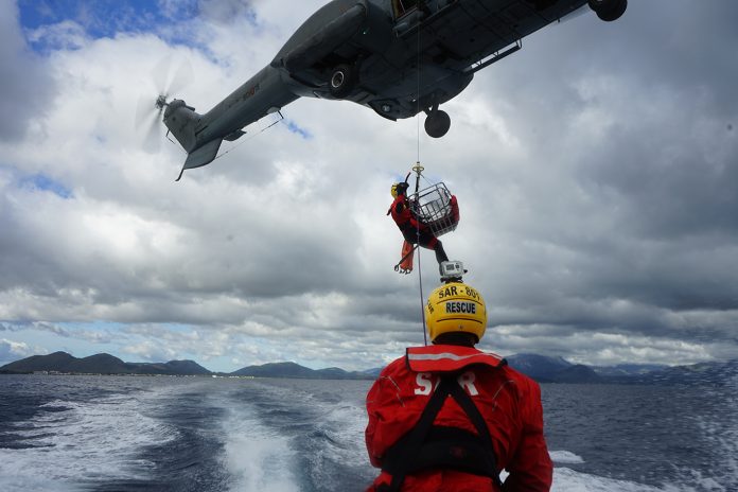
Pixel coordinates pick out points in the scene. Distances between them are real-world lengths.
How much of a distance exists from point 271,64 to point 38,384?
250 ft

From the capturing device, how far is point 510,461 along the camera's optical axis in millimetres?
2246

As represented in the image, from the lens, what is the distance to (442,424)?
2.01m

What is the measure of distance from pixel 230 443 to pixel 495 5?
1402cm

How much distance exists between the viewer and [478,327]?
245 cm

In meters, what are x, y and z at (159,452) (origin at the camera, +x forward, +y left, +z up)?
(12.34, 5.88, -5.80)

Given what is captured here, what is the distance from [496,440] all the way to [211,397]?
30.1 m

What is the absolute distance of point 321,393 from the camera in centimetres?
3953

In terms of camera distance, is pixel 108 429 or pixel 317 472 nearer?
pixel 317 472

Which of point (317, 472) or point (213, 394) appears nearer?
point (317, 472)

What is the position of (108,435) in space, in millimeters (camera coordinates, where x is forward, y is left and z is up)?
(14523, 8607, -6258)

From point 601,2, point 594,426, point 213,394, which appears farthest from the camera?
point 213,394

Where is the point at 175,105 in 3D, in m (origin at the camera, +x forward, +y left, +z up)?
(20.94, 9.22, 6.70)

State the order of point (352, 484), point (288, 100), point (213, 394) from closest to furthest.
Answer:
point (352, 484) < point (288, 100) < point (213, 394)

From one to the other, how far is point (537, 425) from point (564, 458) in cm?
1492

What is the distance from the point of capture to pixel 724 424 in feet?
74.5

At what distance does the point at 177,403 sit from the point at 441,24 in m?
23.8

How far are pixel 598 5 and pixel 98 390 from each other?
46113mm

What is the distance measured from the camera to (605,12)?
28.0 ft

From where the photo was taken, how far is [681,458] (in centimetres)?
1472

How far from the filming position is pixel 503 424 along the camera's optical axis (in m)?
2.06

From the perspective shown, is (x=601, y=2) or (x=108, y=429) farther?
(x=108, y=429)

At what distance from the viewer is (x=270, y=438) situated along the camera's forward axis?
14.7 m
